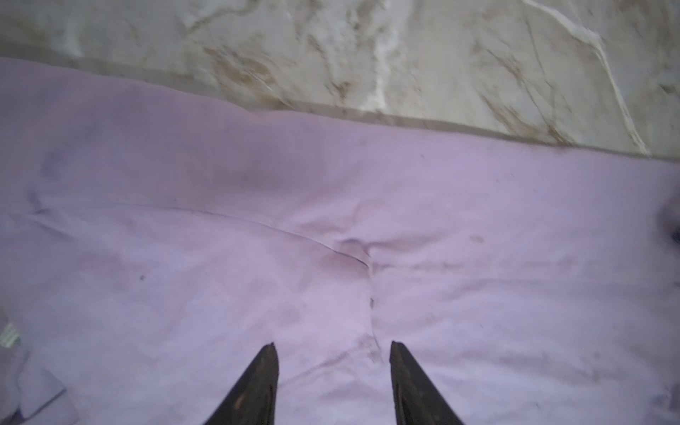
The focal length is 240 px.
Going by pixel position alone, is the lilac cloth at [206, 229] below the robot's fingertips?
No.
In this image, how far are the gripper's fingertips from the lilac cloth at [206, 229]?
Close to 12 centimeters.
